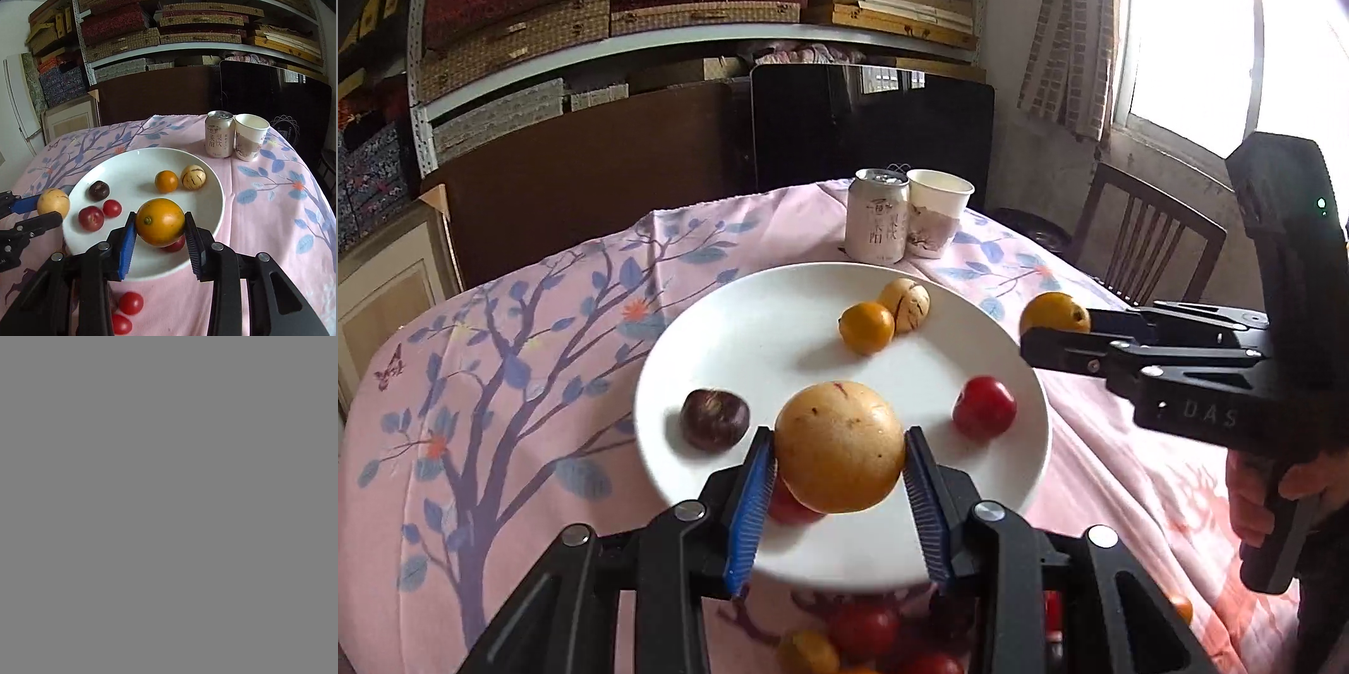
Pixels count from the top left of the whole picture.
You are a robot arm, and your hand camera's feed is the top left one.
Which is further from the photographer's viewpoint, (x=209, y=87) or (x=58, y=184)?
(x=209, y=87)

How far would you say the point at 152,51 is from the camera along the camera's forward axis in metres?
0.85

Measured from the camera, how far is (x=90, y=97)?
1.01 meters

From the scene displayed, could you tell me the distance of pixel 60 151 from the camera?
473mm

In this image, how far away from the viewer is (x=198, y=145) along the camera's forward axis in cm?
38.2

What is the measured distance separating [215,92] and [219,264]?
1076mm

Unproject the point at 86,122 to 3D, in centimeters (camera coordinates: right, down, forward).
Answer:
(-63.0, -36.0, 108.4)

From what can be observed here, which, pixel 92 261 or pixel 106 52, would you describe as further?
pixel 106 52

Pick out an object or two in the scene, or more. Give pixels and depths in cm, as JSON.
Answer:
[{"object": "round orange citrus fruit", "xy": [160, 221], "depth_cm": 9.8}]

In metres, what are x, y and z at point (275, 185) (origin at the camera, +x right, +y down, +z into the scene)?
(0.196, 0.030, 0.241)

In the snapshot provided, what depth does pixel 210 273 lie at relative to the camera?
6.5cm

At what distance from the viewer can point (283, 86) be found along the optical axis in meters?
0.74

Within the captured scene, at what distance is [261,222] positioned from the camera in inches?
7.79

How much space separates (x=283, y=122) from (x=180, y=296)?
1180 millimetres

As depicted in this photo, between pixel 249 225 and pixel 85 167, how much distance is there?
388mm

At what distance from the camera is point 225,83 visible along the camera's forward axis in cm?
83.5

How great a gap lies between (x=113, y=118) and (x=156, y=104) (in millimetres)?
350
